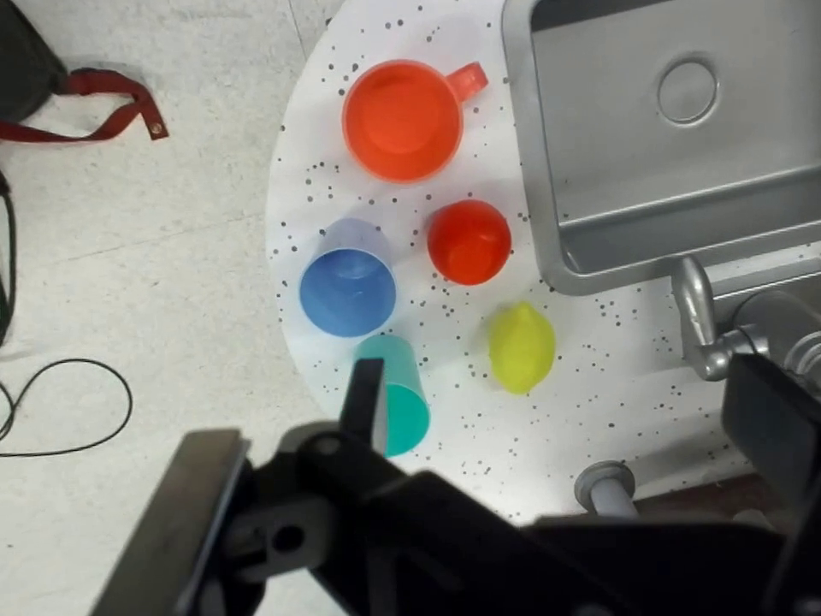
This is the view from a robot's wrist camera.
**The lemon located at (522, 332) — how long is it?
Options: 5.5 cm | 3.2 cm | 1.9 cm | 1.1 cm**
5.5 cm

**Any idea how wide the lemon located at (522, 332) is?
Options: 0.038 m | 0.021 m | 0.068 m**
0.038 m

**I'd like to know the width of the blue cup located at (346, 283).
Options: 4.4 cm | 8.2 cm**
4.4 cm

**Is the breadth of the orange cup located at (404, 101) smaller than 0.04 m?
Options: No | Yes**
No

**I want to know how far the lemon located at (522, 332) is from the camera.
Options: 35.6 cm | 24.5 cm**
35.6 cm

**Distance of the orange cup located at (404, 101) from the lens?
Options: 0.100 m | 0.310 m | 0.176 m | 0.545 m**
0.310 m

